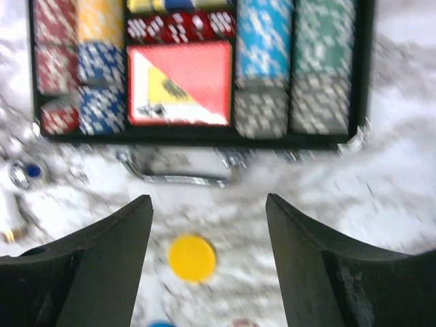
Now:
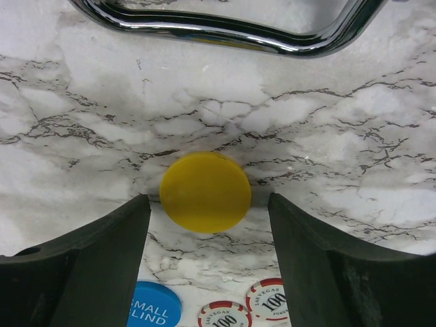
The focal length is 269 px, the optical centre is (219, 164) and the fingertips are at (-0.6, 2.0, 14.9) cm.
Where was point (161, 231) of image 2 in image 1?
[171, 284]
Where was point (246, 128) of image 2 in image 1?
[209, 220]
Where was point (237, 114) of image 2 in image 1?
[203, 213]
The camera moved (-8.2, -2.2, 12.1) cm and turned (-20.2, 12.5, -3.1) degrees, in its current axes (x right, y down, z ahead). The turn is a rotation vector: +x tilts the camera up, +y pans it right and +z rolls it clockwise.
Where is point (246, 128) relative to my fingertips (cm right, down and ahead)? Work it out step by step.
Match in image 1: (209, 220)
Lens distortion: small
With the camera's turn undone = (209, 220) rotated by (20.2, -12.5, 3.1) degrees = (148, 122)
Parallax in x = 148 - 246 = -98 px
Pixels from centre = 148 - 219 = -71 px
Depth = (focal length * move right - pixels from centre * move ahead) / parallax = (269 * (-8.2) - (-71) * 12.1) / (-98) = (-2205.8 - (-859.1)) / (-98) = -1346.7 / (-98) = 13.7 cm
Right of the camera = (x - centre x) * depth / focal length = (246 - 219) * 13.7 / 269 = 1.4 cm
Down from the camera = (y - centre y) * depth / focal length = (128 - 164) * 13.7 / 269 = -1.8 cm
Offset = (right, down, depth) - fingertips = (1.4, -1.8, 13.7) - (-0.6, 2.0, 14.9) = (2.0, -3.8, -1.2) cm
Between the fingers? no
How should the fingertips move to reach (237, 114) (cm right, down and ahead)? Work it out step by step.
Match in image 1: (203, 213)
Lens distortion: small
With the camera's turn undone = (203, 213) rotated by (20.2, -12.5, 3.1) degrees = (142, 114)
Parallax in x = 142 - 237 = -95 px
Pixels from centre = 142 - 219 = -77 px
Depth = (focal length * move right - pixels from centre * move ahead) / parallax = (269 * (-8.2) - (-77) * 12.1) / (-95) = (-2205.8 - (-931.7)) / (-95) = -1274.1 / (-95) = 13.4 cm
Right of the camera = (x - centre x) * depth / focal length = (237 - 219) * 13.4 / 269 = 0.9 cm
Down from the camera = (y - centre y) * depth / focal length = (114 - 164) * 13.4 / 269 = -2.5 cm
Offset = (right, down, depth) - fingertips = (0.9, -2.5, 13.4) - (-0.6, 2.0, 14.9) = (1.5, -4.5, -1.5) cm
Between the fingers? no
